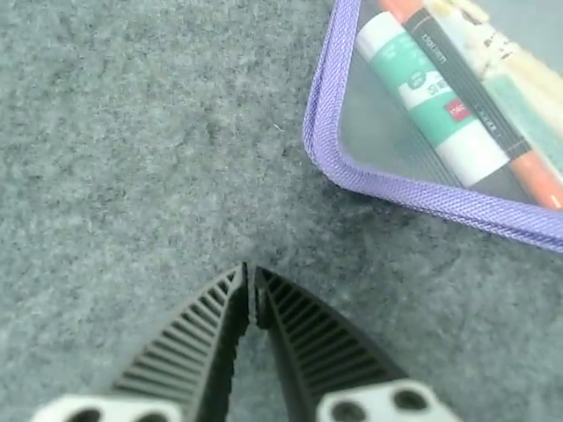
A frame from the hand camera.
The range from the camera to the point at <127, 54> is 18 cm.
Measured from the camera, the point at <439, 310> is 16 cm away.
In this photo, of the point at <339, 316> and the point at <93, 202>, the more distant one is the point at <93, 202>.
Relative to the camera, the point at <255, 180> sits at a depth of 17 cm.
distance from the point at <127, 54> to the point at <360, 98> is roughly 11 cm
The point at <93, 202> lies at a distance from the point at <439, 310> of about 14 cm.
